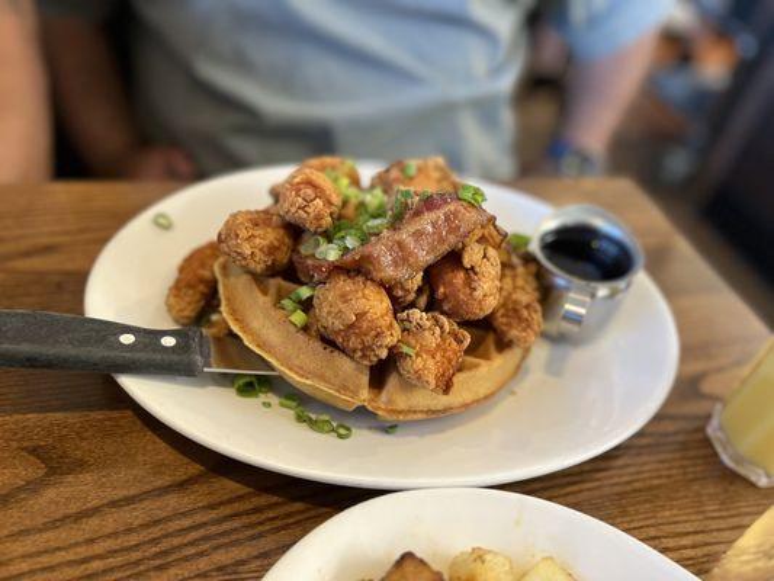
In this picture, how far from the camera is the silver knife blade in cm? No need to be exact. -> 53
Judging by the image, how wide do you think the fried chicken nugget seen at (356, 317) is in cm? No need to be exact. -> 5
Using depth, how far is the fried chicken nugget seen at (356, 317) from the silver knife blade seen at (234, 358) in cm? No need to be exact. -> 8
How far from the white plate seen at (417, 452) is the waffle seen at (343, 369) in cm? No need to be exact. -> 6
